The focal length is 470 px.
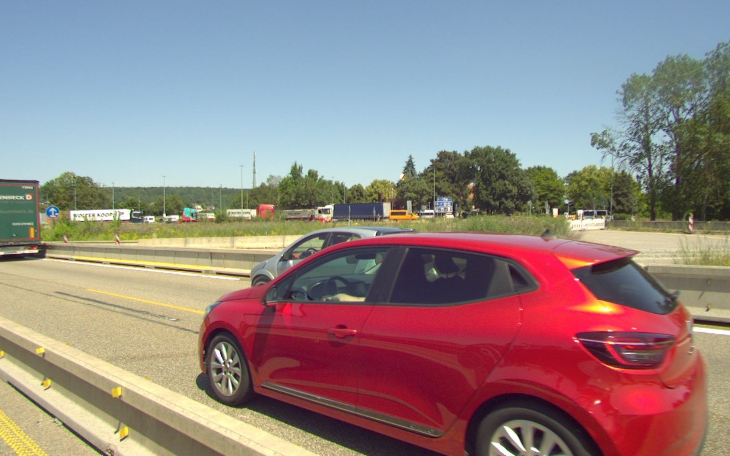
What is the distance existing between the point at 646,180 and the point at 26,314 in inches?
2301

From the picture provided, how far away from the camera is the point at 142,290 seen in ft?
37.5

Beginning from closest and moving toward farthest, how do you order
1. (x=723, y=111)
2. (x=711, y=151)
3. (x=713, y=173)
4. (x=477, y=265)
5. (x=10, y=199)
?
(x=477, y=265) → (x=10, y=199) → (x=723, y=111) → (x=711, y=151) → (x=713, y=173)

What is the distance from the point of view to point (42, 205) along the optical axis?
75.8 ft

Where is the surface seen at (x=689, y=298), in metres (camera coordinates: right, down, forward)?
(1.39, 0.30, 2.05)

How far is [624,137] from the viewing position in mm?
57203

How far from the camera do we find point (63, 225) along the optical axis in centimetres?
5275

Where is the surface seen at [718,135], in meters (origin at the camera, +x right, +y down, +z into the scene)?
(31.93, -8.14, 43.19)

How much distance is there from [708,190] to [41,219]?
5880 cm

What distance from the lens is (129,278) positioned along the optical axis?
14.3 meters

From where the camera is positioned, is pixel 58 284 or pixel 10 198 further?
pixel 10 198

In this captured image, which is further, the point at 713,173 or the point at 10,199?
the point at 713,173

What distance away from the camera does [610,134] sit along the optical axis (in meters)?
59.7

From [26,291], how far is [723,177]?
67.8 metres

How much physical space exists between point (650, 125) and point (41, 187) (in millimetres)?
55855

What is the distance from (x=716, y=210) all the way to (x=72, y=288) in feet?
188

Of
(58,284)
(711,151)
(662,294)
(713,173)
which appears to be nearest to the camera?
(662,294)

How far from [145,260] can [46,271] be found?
3.94 m

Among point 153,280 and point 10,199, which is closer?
point 153,280

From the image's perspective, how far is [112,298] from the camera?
10.1 meters

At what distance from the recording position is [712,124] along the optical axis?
169 ft

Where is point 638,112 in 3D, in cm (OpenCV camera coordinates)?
(3074, -1263, 5335)

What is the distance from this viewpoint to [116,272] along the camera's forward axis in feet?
53.6
